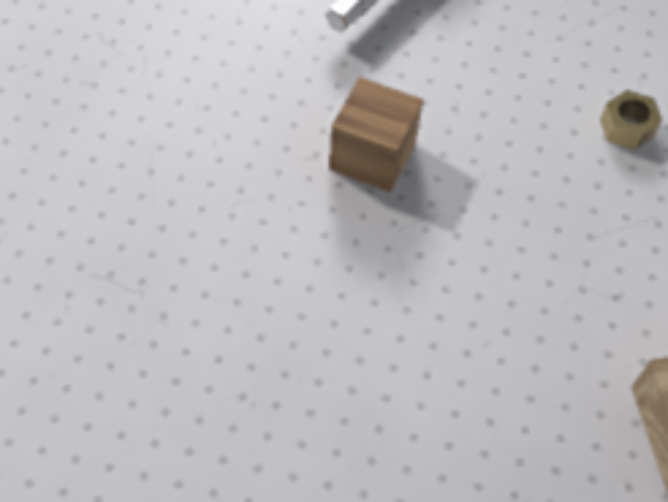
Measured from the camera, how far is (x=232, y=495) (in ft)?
0.913

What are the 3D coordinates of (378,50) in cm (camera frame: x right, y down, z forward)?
(1.5, -6.8, 36.8)

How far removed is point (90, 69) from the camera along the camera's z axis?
0.359m

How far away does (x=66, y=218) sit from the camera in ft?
1.068

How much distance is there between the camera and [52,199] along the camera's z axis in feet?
1.080

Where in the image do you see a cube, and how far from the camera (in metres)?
[376, 134], 0.321 metres

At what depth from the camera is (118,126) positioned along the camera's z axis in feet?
1.136

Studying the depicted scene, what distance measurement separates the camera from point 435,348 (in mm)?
306

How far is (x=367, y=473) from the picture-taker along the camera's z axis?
284 mm

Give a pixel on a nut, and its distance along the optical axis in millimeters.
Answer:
(634,109), 353 millimeters

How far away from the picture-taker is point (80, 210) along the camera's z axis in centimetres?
32.7
